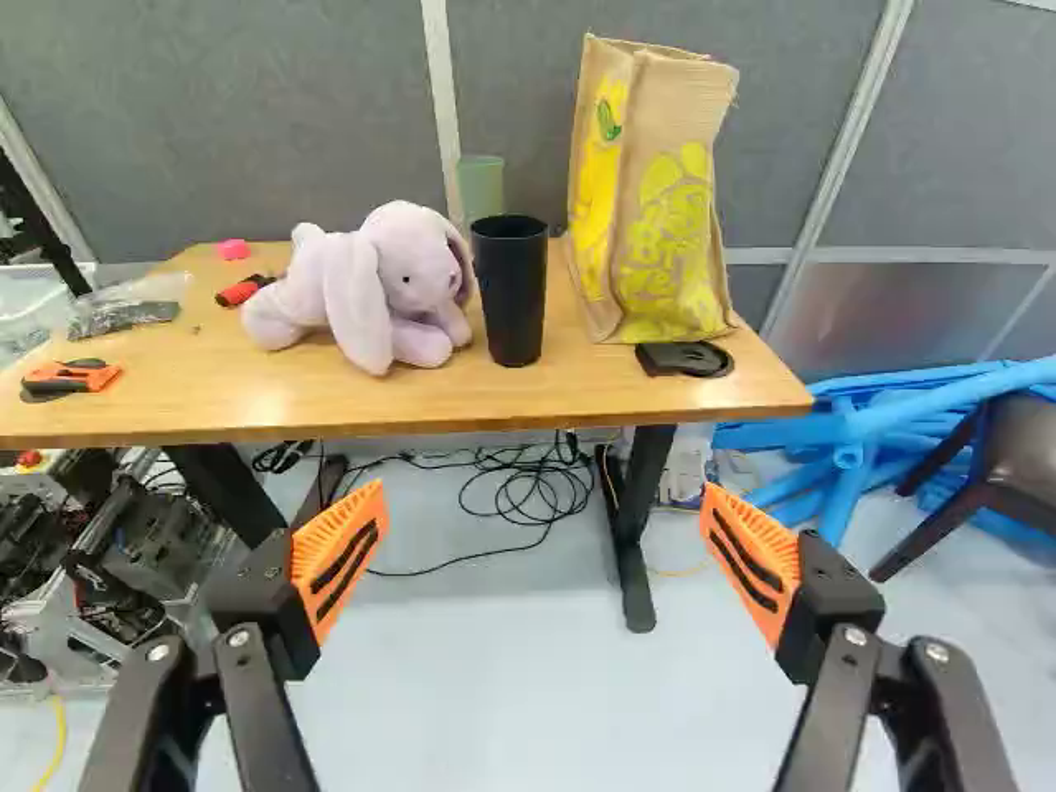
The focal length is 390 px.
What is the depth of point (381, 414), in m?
0.443
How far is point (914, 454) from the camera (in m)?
1.170
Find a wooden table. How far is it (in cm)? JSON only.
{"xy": [545, 396], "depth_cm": 46.9}
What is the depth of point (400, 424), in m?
0.441
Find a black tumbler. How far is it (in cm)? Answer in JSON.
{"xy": [507, 296], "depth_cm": 44.4}
